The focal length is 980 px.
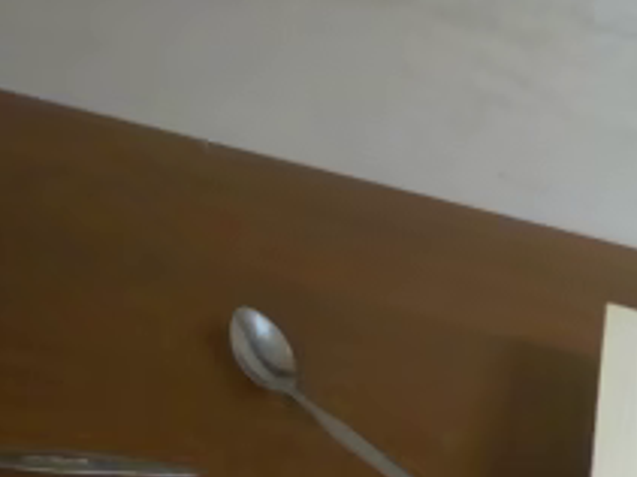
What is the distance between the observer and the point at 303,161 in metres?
0.652

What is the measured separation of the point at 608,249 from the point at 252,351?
0.273 meters

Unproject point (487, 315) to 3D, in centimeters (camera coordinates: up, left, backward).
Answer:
(-4.1, -8.9, -50.8)

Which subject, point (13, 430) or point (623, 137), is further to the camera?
point (623, 137)

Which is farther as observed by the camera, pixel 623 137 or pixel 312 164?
pixel 312 164

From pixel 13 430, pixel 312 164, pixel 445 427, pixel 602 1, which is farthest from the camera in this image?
pixel 312 164

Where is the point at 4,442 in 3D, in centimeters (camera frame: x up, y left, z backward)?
(-7.7, 11.7, -37.5)

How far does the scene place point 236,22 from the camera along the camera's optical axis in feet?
2.062

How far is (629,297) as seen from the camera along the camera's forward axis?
546 mm

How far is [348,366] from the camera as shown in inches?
17.65

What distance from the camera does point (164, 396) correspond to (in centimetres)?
41.1

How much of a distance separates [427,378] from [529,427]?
53 mm

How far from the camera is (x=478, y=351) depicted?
0.473 metres

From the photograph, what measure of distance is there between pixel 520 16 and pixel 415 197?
0.130 meters

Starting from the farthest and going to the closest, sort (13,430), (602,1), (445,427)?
(602,1) > (445,427) > (13,430)

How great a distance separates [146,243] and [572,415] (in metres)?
0.238

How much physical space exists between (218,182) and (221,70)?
0.081 metres

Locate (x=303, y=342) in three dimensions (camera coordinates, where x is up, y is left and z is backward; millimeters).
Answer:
(-49, 6, -462)

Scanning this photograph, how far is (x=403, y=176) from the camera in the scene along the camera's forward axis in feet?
2.081

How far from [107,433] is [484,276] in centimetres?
24.3

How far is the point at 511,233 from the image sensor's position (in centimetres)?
60.1

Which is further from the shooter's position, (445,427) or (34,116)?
(34,116)

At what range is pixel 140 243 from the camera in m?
0.528
